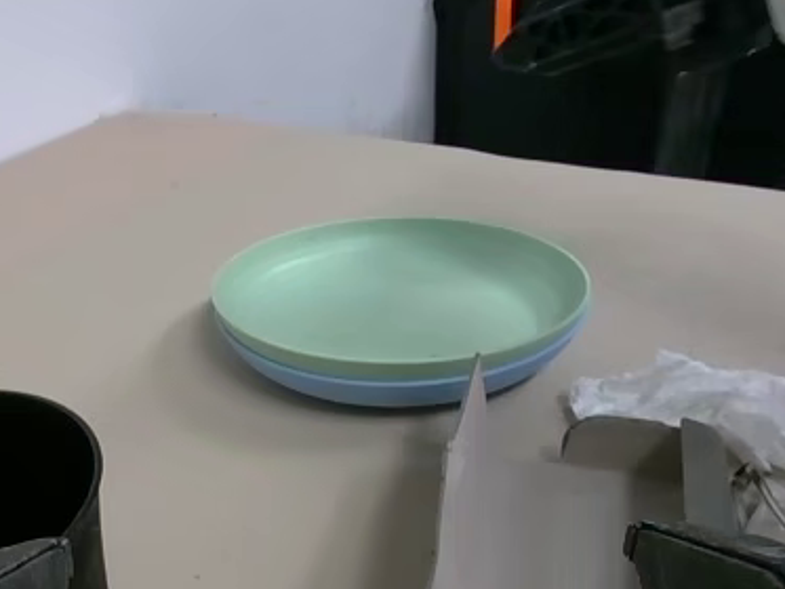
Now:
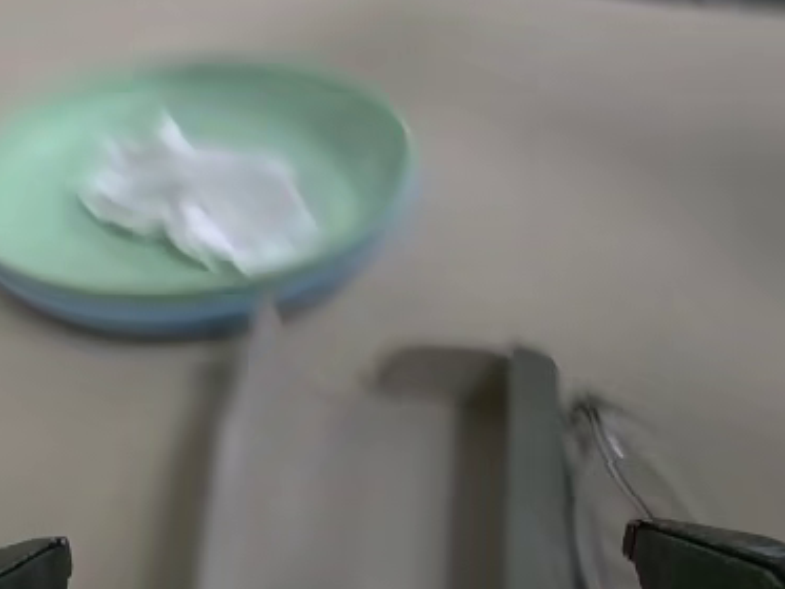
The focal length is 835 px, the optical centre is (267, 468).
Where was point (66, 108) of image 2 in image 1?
[297, 244]
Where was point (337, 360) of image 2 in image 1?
[527, 434]
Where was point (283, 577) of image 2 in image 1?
[484, 582]
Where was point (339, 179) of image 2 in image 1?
[525, 306]
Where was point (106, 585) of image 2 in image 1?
[333, 577]
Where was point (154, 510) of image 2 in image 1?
[372, 528]
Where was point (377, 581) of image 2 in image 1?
[571, 584]
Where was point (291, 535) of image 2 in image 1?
[491, 553]
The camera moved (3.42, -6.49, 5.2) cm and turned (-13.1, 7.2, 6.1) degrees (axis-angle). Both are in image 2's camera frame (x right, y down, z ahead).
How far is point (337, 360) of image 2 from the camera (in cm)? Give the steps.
In image 1: (527, 434)
Lens distortion: small
Corrected for the turn = (527, 434) rotated by (13.1, -7.2, -6.1) degrees = (408, 219)
Disparity in y = 219 - 360 = -141 px
Pixels from centre = 219 - 468 = -249 px
Depth = (focal length · move down - pixels from centre · move ahead) / disparity = (835 · (-6.49) - (-249) · 5.2) / (-141) = (-5419.15 - (-1294.8)) / (-141) = -4124.35 / (-141) = 29.3 cm
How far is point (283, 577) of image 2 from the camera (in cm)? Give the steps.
In image 1: (484, 582)
Lens distortion: small
Corrected for the turn = (484, 582) rotated by (13.1, -7.2, -6.1) degrees = (375, 372)
Disparity in y = 372 - 577 = -205 px
Pixels from centre = 372 - 468 = -96 px
Depth = (focal length · move down - pixels from centre · move ahead) / disparity = (835 · (-6.49) - (-96) · 5.2) / (-205) = (-5419.15 - (-499.2)) / (-205) = -4919.95 / (-205) = 24.0 cm
